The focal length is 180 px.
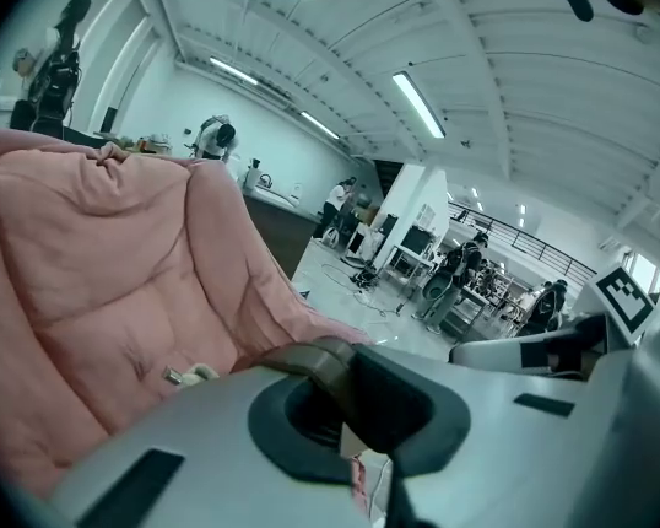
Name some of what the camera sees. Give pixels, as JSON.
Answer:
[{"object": "pink seat", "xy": [91, 276]}]

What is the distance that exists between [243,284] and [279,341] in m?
0.17

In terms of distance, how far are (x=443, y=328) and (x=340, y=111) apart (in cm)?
472.2

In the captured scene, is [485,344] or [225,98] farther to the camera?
[225,98]

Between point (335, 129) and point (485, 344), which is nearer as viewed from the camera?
point (485, 344)

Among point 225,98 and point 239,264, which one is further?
point 225,98

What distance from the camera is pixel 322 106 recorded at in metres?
3.34

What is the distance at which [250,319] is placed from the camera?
446 mm

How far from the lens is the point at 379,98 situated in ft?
7.67

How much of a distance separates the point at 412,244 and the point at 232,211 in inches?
139.39

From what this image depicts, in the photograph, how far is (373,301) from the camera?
2.37 metres

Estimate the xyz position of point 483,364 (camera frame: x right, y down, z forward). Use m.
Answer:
(0.105, 0.071, 0.095)

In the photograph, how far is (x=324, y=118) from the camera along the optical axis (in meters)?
3.68

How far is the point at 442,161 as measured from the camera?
2.93m

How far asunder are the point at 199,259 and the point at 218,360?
0.24 m

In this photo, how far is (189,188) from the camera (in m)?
0.35

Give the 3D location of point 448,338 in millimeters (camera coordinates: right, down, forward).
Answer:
(1731, 1127, 2339)

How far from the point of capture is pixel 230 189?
0.43m
